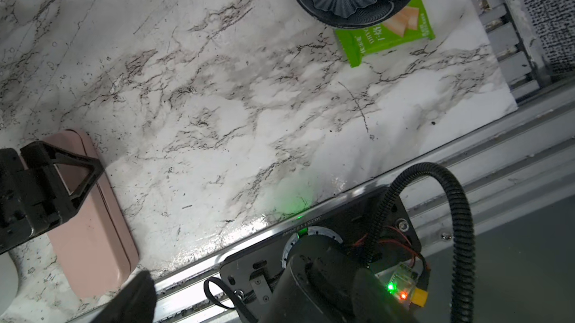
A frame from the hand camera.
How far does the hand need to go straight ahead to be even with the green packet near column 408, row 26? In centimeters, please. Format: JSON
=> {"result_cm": 20.4}
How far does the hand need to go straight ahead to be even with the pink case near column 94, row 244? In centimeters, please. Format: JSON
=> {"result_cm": 14.0}
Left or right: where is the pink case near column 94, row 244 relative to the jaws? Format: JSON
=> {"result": "left"}
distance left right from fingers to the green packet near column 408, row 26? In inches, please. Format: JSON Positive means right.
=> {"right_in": 5.5}
